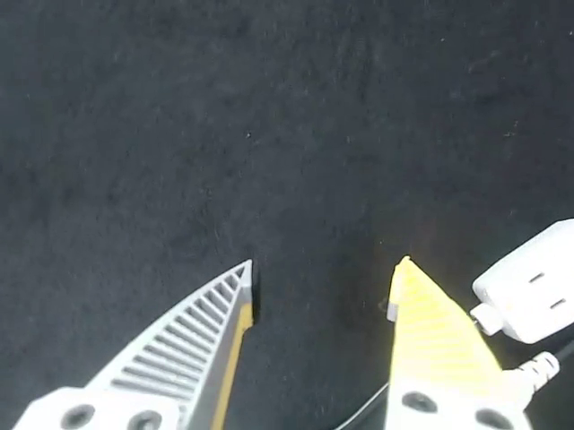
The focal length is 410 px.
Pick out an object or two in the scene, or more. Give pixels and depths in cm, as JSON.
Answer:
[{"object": "socket", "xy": [530, 282], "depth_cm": 15.5}]

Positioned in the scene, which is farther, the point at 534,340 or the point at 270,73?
the point at 270,73

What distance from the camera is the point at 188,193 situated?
18.8 cm

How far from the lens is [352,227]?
18.0 cm

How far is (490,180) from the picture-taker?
17.9cm

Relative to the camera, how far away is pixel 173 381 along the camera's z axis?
0.270ft

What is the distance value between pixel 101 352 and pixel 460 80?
7.91 inches

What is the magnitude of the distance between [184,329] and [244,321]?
22mm

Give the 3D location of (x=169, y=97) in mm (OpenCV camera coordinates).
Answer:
(-52, -54, 196)

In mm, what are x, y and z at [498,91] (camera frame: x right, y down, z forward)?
(100, -53, 185)

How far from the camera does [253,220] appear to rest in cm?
18.3

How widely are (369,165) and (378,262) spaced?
0.144 feet

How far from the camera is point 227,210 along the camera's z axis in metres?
0.18

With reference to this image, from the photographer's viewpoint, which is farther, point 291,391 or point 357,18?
point 357,18

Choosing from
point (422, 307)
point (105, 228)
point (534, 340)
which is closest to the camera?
point (422, 307)

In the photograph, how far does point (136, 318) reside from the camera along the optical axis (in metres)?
0.18

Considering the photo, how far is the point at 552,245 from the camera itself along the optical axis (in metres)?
0.16

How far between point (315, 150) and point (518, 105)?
9.3 cm
